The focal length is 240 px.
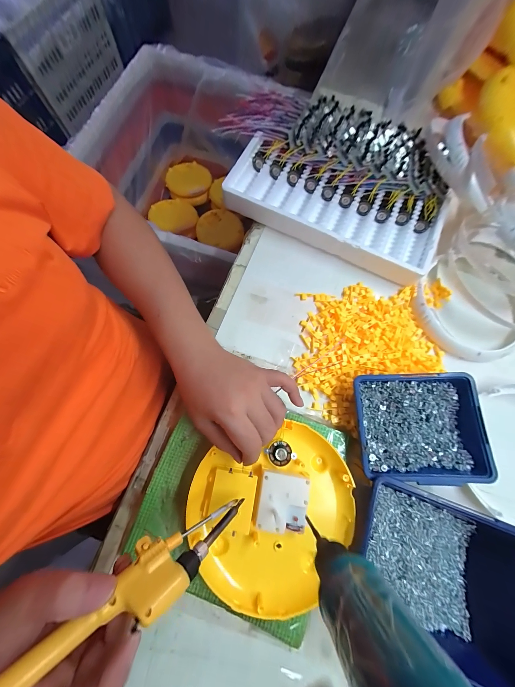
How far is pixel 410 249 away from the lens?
1.317 feet

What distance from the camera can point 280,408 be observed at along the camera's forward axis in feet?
0.845

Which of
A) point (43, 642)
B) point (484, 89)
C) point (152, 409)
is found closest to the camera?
point (43, 642)

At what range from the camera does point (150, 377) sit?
332 mm

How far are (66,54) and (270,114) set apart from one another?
158.8 centimetres

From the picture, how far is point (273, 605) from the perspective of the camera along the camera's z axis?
24.6 cm

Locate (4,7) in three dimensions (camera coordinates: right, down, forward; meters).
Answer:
(-1.112, -1.478, 1.065)

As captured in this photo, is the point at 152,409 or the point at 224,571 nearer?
the point at 224,571

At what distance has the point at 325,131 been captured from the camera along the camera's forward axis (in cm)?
40.8

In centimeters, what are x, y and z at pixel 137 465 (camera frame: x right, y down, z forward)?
(-15.5, 15.8, 31.2)

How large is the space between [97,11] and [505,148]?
6.732 feet

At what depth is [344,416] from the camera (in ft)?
1.078

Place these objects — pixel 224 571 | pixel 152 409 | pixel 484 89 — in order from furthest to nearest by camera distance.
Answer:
pixel 484 89
pixel 152 409
pixel 224 571

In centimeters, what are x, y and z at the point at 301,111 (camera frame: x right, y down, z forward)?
(7.7, -40.5, 42.3)

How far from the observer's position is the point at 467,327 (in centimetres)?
38.3

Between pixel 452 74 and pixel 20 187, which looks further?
pixel 452 74

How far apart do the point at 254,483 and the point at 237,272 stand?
300 mm

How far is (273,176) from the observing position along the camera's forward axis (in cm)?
42.5

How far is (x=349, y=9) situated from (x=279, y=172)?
0.776 meters

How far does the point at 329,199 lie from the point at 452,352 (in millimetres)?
316

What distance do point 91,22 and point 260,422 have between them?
2.223 m

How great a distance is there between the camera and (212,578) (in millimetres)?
248
